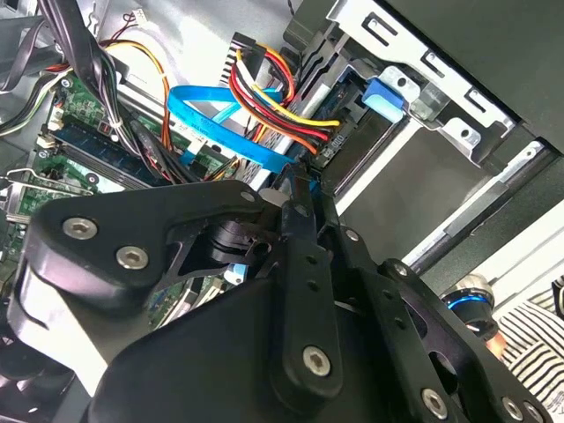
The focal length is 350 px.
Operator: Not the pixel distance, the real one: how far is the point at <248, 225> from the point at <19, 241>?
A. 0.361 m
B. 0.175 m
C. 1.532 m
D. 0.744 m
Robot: A
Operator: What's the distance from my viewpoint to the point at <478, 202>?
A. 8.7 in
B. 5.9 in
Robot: B
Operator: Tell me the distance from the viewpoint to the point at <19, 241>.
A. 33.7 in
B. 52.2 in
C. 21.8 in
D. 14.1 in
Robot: D
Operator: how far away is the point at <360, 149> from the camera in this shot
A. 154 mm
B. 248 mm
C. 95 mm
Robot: A
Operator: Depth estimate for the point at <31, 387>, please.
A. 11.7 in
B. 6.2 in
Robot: A
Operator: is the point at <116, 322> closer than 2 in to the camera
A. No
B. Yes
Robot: A
